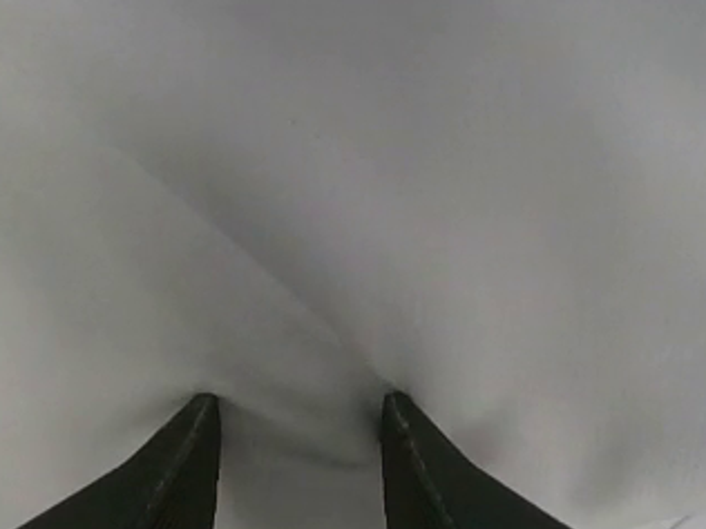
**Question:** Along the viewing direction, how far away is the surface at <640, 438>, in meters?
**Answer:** around 0.155 m

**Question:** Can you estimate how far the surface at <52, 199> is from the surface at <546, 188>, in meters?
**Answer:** around 0.075 m

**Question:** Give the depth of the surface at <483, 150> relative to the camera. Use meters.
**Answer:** around 0.131 m

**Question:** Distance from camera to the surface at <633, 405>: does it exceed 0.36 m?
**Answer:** no

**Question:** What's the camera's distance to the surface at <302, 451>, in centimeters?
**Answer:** around 15.4 cm

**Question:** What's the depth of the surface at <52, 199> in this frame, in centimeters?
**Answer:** around 13.4 cm

